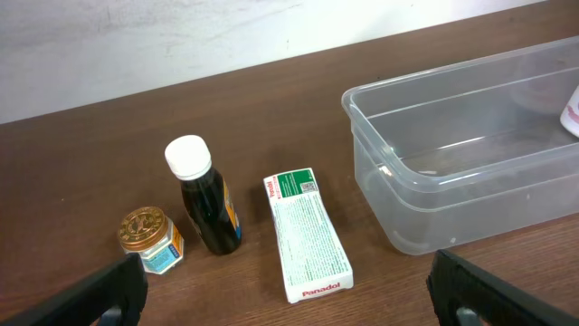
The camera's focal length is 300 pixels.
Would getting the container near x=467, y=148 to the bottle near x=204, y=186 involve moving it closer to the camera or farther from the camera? closer
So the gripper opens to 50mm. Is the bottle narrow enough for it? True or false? true
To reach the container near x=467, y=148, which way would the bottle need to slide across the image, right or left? right
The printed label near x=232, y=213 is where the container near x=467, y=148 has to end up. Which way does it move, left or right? left
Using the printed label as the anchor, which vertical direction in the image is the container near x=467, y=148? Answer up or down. up
